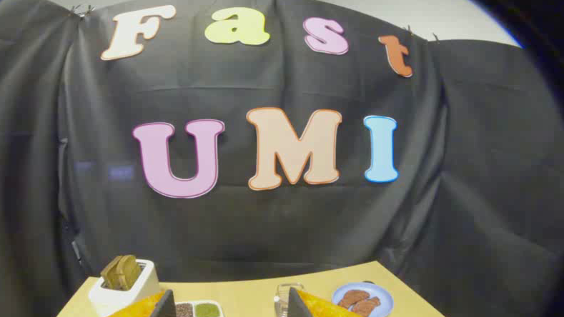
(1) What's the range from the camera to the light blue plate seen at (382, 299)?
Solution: 21.0 in.
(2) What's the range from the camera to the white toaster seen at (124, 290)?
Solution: 13.6 in.
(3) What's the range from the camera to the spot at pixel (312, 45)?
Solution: 32.5 in.
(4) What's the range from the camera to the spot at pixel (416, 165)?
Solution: 37.4 in.
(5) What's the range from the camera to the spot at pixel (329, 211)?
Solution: 33.4 in.
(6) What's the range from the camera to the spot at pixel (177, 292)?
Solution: 20.6 in.
